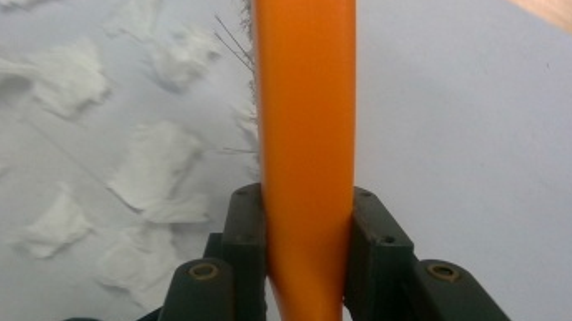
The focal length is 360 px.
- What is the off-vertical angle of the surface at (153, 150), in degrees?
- 85 deg
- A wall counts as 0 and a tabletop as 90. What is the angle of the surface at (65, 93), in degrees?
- 88 deg
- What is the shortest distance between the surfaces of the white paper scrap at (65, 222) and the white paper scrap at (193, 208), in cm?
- 2.9 centimetres
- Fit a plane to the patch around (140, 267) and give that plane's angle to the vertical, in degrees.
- 81 deg
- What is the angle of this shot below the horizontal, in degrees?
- 65 deg
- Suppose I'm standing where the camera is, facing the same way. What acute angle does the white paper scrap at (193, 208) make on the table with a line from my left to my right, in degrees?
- 6 deg
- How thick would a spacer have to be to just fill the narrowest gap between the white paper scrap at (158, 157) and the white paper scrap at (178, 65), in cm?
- 2.6 centimetres
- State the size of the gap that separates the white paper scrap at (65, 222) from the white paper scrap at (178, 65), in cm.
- 8.6 centimetres
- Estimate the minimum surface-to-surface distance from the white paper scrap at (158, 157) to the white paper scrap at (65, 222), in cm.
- 1.9 centimetres
